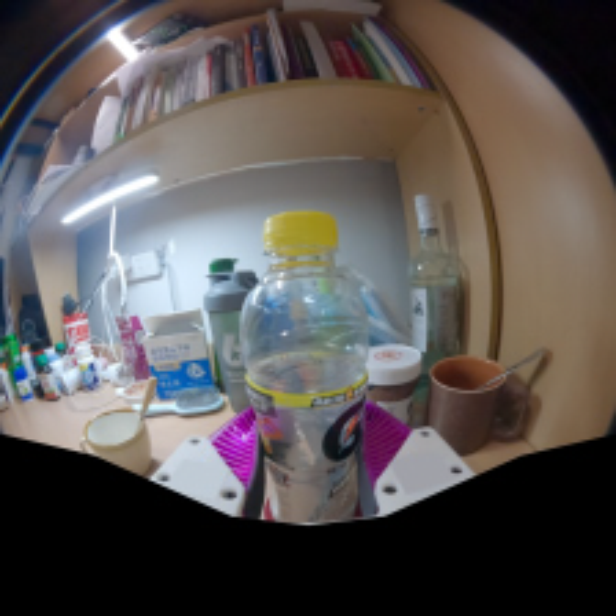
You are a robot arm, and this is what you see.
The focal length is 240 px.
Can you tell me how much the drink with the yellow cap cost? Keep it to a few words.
Can't tell from the photo.
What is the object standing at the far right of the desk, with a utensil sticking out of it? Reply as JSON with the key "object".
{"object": "brown mug"}
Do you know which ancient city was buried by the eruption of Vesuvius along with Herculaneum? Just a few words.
Pompeii
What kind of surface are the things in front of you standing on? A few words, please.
A wooden desk
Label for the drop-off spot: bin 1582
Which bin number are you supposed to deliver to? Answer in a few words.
Bin 1582
please estimate depth for the spot at pixel (358, 372)
(Unit: centimeters) No need to be exact.
10
